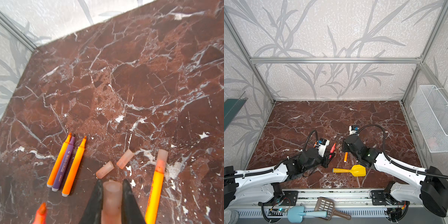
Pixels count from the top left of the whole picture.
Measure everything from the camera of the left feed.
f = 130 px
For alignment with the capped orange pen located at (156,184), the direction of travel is right.
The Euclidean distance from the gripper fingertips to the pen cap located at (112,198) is 0.4 inches.
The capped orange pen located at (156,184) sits 7.9 inches from the camera.
